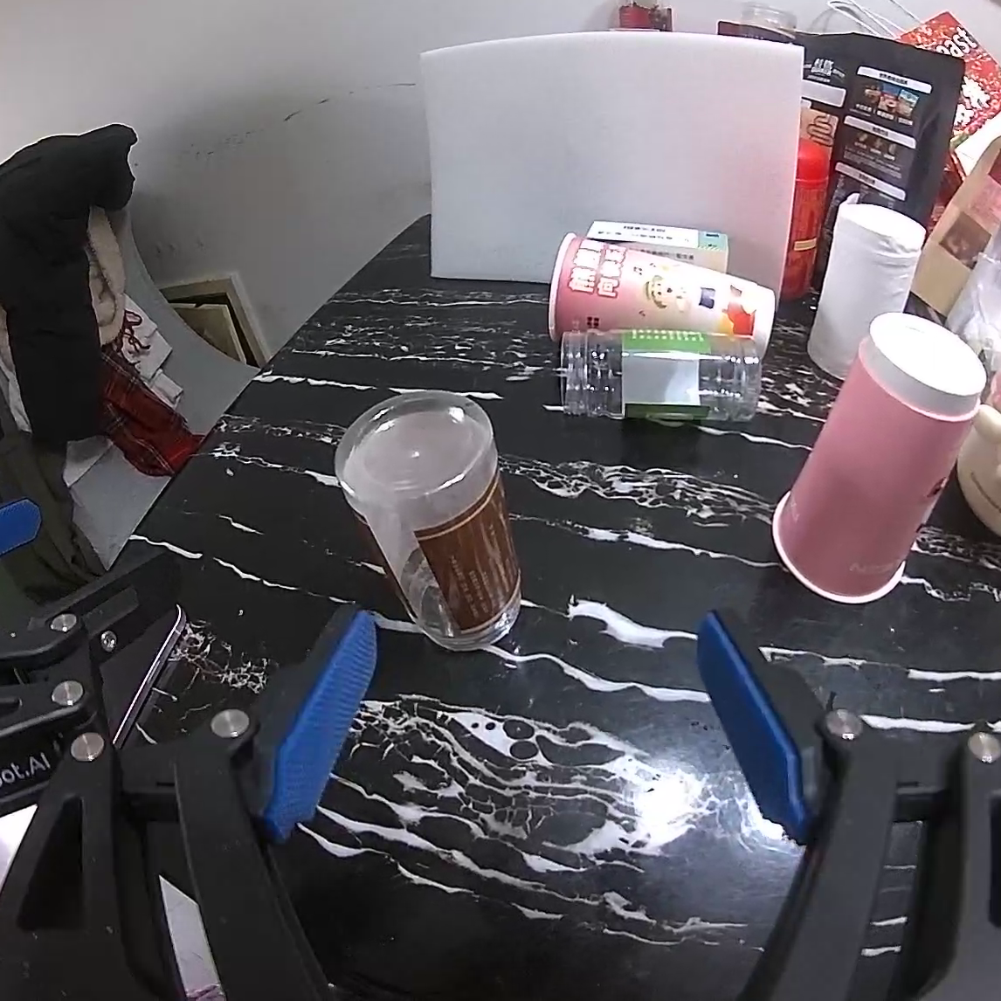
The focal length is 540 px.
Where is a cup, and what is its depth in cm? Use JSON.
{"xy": [418, 462], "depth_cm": 18.6}
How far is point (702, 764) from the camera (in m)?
0.209
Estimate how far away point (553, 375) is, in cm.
40.9
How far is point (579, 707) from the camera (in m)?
0.235
